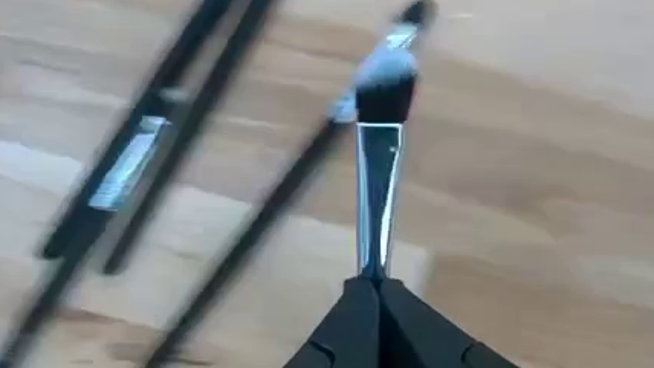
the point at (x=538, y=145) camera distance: 135 millimeters
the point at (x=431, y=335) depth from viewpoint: 76 millimeters
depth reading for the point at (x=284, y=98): 140 millimeters
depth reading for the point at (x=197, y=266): 145 millimeters
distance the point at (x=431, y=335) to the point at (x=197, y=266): 88 millimeters
